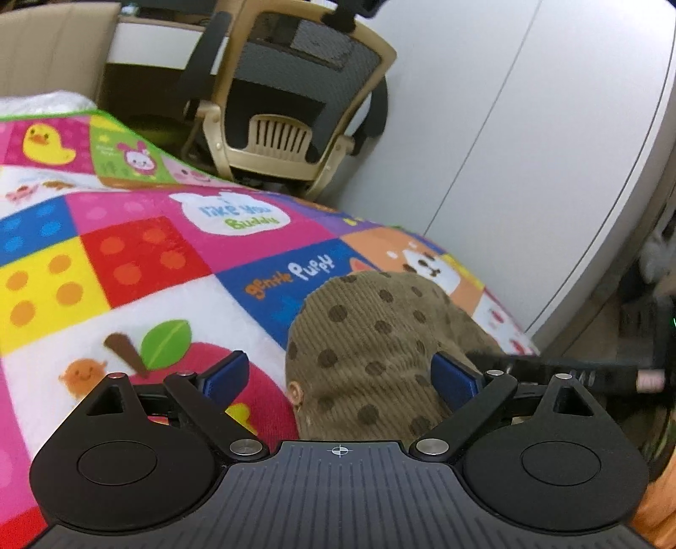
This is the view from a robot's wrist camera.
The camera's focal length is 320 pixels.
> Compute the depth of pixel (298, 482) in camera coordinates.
approx. 2 inches
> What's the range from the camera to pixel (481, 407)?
approx. 3 inches
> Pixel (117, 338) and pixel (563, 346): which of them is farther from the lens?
pixel (563, 346)
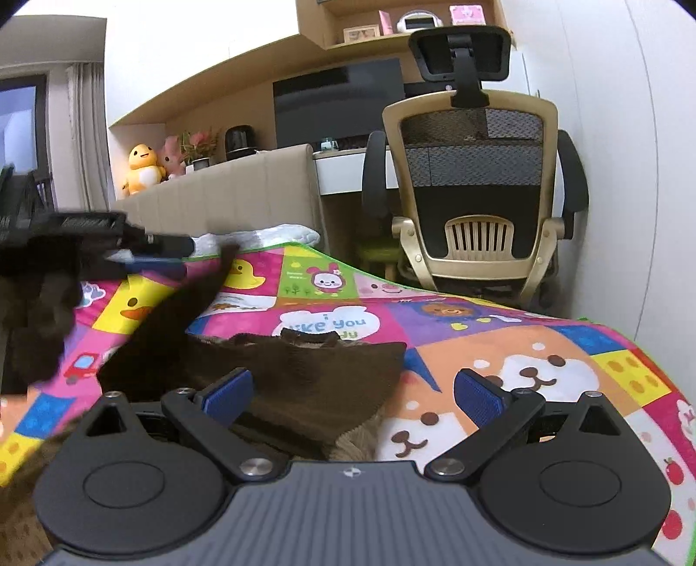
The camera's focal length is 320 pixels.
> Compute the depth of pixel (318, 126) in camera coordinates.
approx. 57 inches
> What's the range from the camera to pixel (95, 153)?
approx. 71 inches
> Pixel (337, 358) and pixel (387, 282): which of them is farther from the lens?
pixel (387, 282)
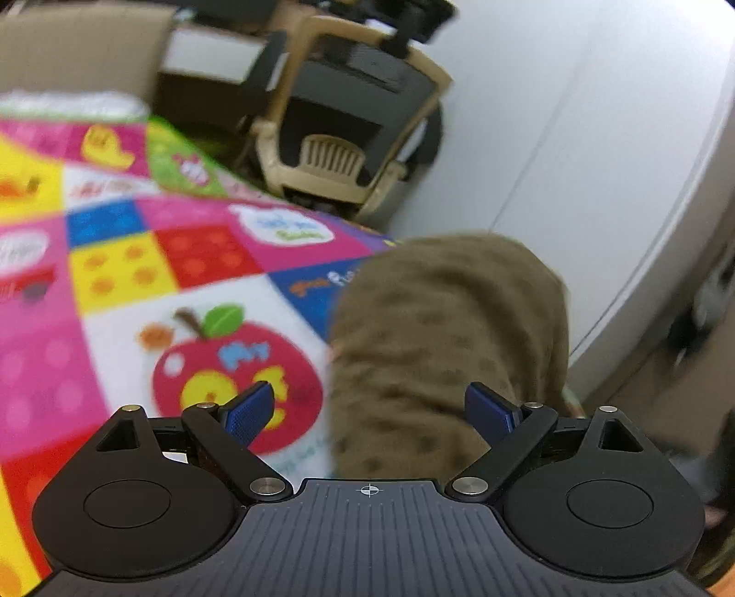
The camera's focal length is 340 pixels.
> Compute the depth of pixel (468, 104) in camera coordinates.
approx. 35 inches
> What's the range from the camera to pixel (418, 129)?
approx. 39 inches
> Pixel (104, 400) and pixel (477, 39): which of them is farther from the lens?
pixel (477, 39)
